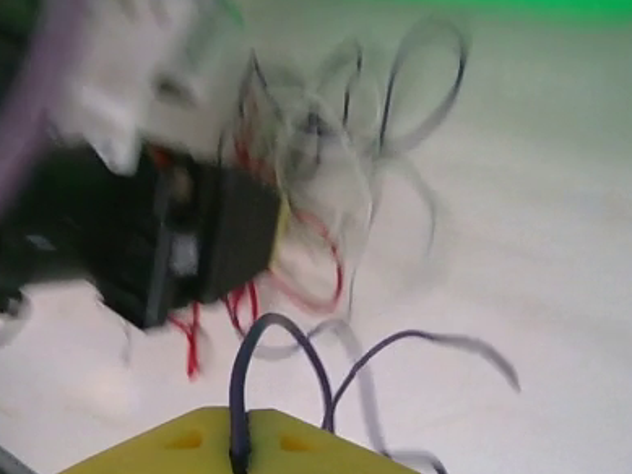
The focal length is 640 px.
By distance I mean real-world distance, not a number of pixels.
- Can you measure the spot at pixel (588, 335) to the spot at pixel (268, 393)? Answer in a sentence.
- distance from the spot at pixel (588, 335) to the spot at pixel (268, 393) is roughly 0.144 metres
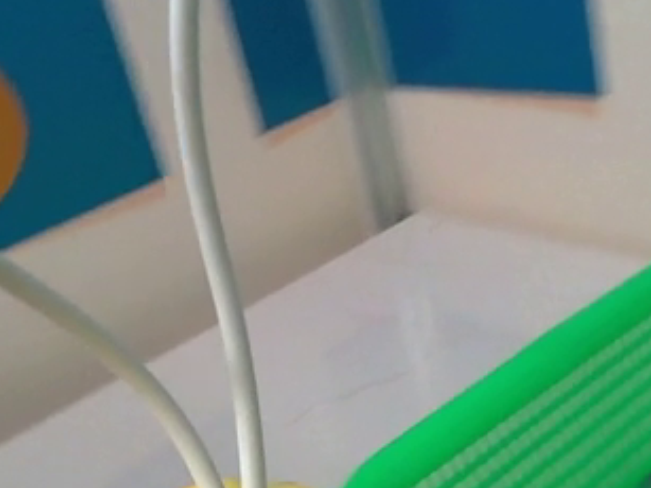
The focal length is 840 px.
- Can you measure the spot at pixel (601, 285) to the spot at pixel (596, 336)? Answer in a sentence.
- distance from the spot at pixel (601, 285) to the spot at pixel (596, 336) is roughly 0.243 metres
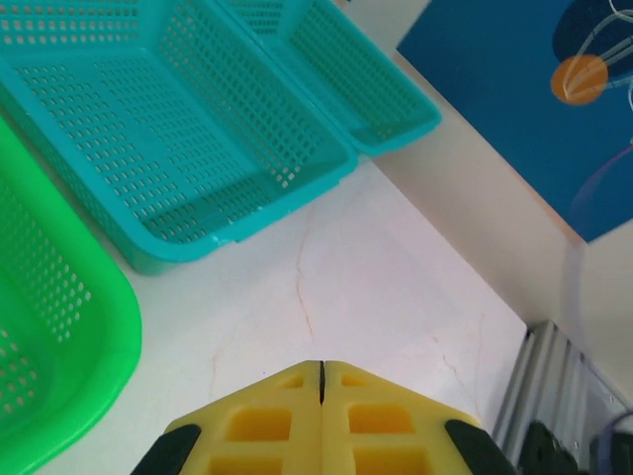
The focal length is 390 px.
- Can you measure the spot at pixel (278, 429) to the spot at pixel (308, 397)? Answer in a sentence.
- distance from the spot at pixel (278, 429) to the spot at pixel (308, 397) is roughly 0.008 metres
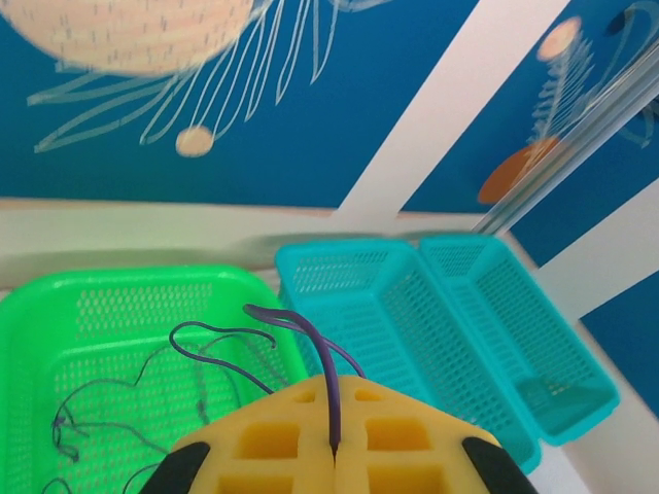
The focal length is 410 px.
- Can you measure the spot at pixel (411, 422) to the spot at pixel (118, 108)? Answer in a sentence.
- distance from the spot at pixel (411, 422) to the spot at pixel (118, 108) is roughly 0.359 metres
